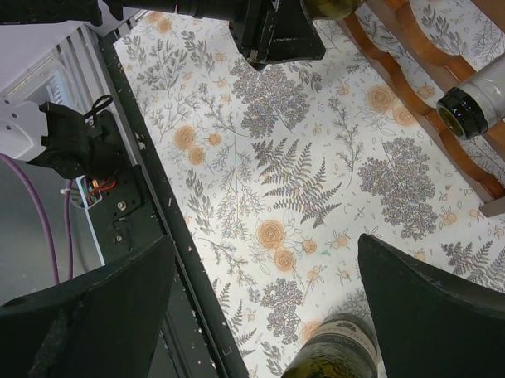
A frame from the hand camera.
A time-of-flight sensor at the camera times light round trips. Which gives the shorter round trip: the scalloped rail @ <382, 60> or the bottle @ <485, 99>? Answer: the bottle
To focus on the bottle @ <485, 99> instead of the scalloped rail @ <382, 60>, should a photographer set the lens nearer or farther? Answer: nearer
